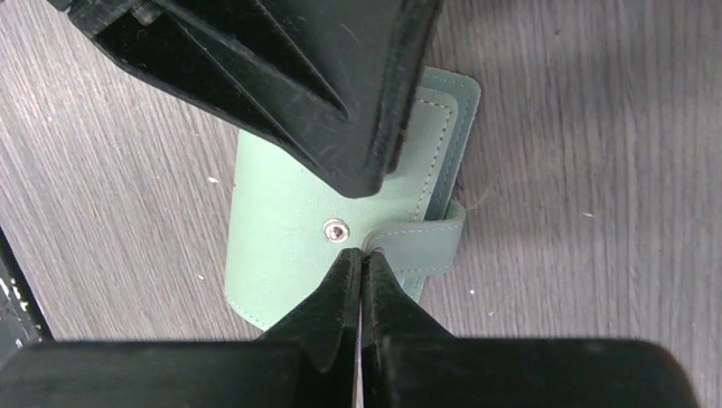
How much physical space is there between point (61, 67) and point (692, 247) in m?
0.24

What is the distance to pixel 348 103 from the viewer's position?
0.343ft

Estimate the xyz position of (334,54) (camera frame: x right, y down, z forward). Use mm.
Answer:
(-5, -29, 94)

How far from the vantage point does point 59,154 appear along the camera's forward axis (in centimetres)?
21.4

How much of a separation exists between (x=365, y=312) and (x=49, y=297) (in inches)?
8.87

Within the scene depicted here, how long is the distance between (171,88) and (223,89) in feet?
0.04

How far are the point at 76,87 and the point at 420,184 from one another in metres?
0.15

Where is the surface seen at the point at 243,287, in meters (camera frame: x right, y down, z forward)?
(-0.044, 0.031, 0.181)

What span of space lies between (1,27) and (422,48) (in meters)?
0.20

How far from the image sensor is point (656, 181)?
0.500ft

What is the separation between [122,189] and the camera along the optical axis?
0.21 m

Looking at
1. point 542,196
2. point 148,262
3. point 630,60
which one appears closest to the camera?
point 630,60

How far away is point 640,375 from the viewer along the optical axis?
0.03 meters

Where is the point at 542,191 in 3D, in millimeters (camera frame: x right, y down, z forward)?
(62, -4, 163)

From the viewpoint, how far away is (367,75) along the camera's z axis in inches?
3.77

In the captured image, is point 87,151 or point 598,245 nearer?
point 598,245

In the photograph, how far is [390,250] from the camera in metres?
0.15

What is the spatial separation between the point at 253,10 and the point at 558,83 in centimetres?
10.2

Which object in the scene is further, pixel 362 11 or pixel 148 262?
pixel 148 262

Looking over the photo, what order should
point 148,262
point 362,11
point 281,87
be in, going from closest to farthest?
point 362,11, point 281,87, point 148,262

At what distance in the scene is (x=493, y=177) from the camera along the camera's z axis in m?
0.17

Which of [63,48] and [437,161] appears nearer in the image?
[437,161]

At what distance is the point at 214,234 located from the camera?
208 mm
